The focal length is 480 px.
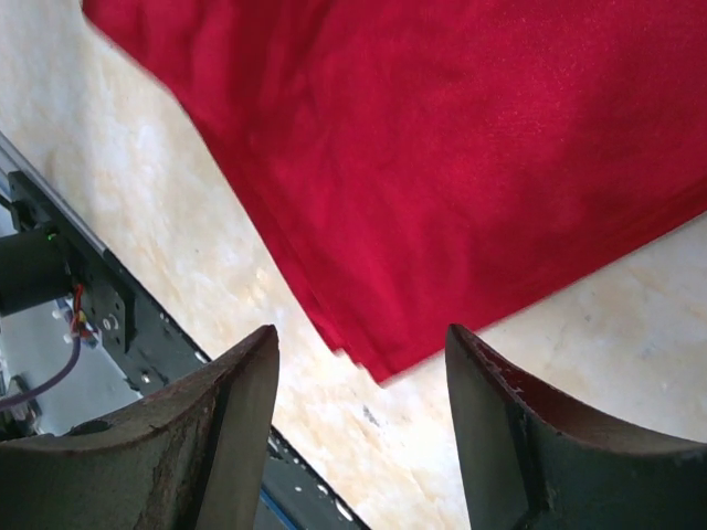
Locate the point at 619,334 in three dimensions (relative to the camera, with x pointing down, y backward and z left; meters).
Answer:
(0.022, -0.147, -0.084)

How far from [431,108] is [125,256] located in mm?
293

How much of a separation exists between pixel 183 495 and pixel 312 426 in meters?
0.217

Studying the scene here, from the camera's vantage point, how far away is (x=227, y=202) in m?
0.261

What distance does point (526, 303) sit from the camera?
16.3cm

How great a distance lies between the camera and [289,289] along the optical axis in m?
0.250

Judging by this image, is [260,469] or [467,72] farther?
[467,72]

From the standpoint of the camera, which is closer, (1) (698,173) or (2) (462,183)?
(1) (698,173)

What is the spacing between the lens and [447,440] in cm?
21.2

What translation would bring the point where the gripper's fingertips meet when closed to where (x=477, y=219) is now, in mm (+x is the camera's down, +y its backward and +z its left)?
(-37, -16, -41)

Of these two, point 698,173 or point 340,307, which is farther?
point 340,307

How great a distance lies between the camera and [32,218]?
44.5 cm

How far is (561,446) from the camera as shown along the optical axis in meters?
0.060

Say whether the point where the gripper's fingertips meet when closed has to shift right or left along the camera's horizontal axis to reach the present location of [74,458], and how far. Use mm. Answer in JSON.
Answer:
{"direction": "left", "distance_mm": 29}

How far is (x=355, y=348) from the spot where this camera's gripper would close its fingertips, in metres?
0.083

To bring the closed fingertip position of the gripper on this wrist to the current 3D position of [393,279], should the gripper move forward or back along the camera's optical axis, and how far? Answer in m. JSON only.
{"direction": "forward", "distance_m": 0.051}

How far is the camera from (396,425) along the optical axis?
23.2cm

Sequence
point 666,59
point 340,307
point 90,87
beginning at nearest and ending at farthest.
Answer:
point 666,59 < point 340,307 < point 90,87

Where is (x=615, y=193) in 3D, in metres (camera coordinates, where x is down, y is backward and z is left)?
(-0.020, -0.133, -0.075)

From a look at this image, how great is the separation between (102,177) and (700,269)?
0.362 metres

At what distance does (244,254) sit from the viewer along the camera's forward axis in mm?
266

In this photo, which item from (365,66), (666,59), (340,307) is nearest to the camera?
(666,59)

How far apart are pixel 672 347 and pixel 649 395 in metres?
0.019

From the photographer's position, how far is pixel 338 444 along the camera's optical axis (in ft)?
0.882

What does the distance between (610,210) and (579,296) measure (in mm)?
30

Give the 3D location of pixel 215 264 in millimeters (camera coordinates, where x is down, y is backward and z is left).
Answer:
(0, -289, 82)

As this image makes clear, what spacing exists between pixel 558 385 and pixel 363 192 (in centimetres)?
10.4
